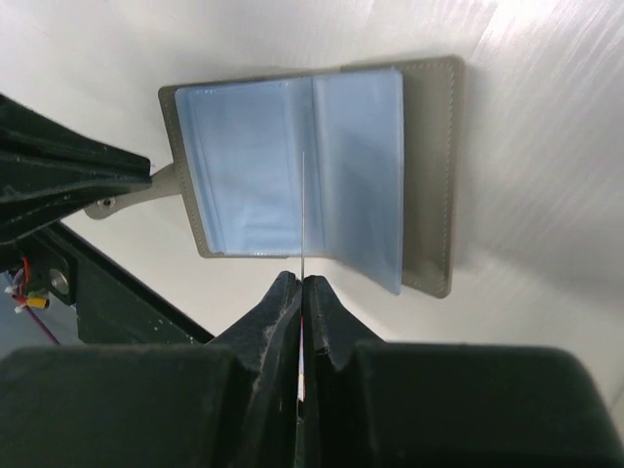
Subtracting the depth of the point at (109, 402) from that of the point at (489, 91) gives 12.8 centimetres.
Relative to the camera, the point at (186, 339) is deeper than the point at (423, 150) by 16.6 centimetres.
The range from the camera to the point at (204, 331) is 31.9 centimetres.
